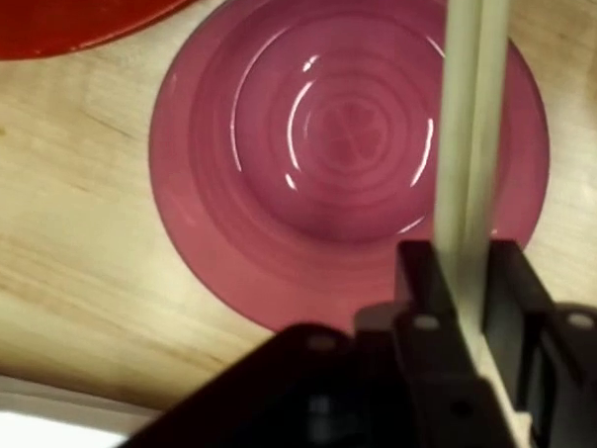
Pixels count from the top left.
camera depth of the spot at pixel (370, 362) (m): 0.123
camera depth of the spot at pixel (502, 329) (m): 0.149
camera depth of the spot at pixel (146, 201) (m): 0.279
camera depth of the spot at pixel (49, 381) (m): 0.315
